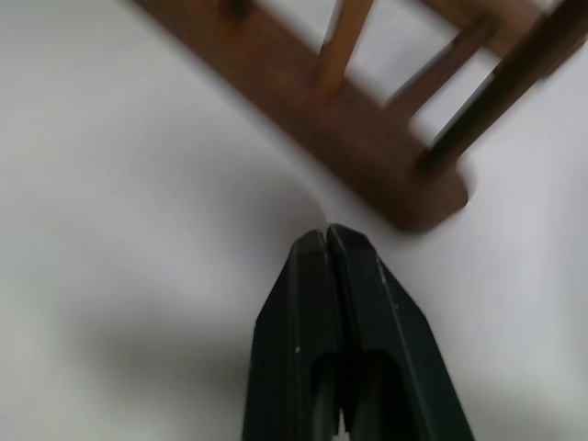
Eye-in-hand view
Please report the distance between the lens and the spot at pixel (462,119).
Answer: 9.5 cm
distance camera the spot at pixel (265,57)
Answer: 12.8 cm
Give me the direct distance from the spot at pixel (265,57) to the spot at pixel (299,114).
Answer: 2.6 cm
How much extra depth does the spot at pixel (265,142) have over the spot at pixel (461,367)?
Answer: 2.1 cm
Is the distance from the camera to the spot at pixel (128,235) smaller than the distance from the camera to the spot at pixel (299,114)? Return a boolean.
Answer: true
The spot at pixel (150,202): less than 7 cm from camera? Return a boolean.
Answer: false
